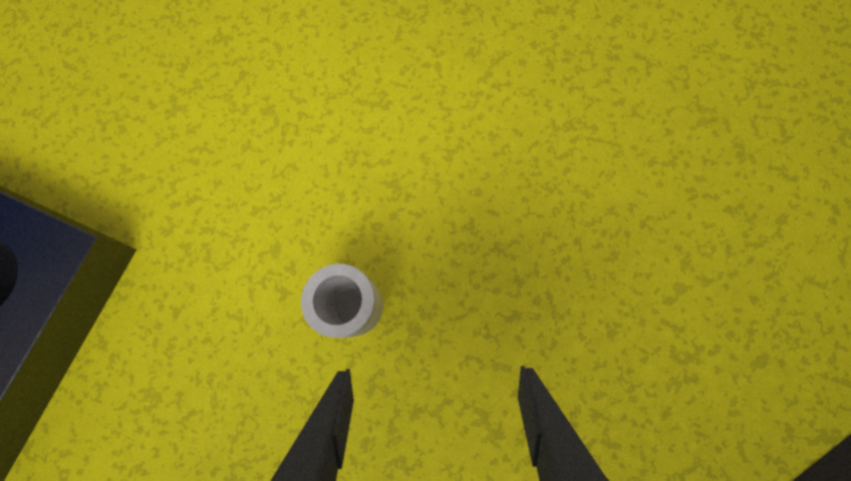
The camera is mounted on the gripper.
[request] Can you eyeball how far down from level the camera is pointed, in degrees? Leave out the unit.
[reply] 77
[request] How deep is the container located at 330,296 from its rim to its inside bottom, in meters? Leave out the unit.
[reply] 0.04
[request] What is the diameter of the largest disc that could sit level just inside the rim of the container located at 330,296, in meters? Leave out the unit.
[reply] 0.02
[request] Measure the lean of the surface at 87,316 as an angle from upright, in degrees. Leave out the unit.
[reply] 0
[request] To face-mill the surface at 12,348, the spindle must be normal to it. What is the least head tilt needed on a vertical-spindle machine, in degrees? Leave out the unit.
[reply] 0
